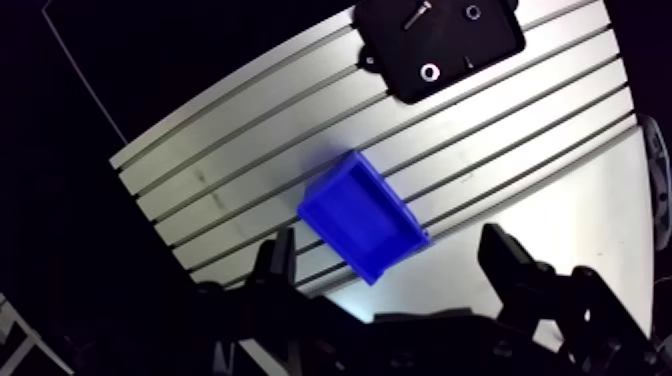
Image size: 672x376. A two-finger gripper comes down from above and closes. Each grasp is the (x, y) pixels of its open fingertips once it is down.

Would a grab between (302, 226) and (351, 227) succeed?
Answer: Yes

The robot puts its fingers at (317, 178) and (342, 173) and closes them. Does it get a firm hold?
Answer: No

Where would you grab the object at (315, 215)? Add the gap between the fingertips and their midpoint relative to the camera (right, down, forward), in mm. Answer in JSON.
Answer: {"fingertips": [[322, 248], [353, 229]], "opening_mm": 52, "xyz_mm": [22, 64, 521]}

